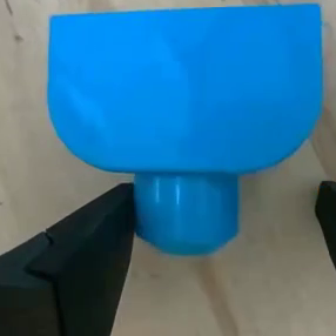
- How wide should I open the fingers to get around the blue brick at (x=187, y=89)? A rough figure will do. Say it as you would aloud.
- Six centimetres.
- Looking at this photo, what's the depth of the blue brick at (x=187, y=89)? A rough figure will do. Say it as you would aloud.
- Eight centimetres.
